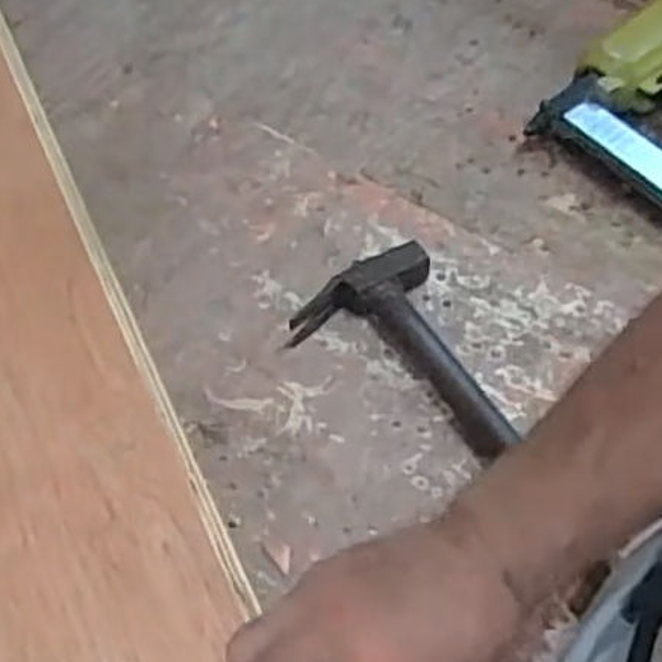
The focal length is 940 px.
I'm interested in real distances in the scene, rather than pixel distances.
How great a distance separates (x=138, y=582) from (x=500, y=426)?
1.053 ft

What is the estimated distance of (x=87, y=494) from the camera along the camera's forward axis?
0.47 m

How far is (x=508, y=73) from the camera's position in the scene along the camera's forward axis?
2.918 ft

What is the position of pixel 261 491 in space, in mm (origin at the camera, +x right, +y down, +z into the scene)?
(-49, 111, 648)

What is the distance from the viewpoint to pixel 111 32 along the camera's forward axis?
35.16 inches

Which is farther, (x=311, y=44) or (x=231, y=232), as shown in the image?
(x=311, y=44)

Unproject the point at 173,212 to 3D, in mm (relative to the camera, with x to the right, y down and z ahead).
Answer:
(-134, -99, 784)

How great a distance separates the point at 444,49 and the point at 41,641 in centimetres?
67.3

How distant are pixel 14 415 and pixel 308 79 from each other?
0.50m

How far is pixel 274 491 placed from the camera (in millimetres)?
649

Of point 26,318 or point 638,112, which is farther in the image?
point 638,112

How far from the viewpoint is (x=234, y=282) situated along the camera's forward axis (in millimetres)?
750

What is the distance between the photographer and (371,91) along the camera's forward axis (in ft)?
2.85

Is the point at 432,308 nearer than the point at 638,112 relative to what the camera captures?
Yes

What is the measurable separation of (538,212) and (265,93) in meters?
0.27

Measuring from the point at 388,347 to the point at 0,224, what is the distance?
0.30m

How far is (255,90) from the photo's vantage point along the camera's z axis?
868 millimetres

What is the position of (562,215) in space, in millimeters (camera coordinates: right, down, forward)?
(191, -95, 797)

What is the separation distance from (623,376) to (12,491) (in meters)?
0.30

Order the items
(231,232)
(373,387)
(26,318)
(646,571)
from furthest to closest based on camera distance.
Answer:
(231,232) → (373,387) → (26,318) → (646,571)

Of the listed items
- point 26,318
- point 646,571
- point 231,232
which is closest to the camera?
point 646,571

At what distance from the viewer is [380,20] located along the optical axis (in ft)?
3.05

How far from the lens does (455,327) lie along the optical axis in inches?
28.80
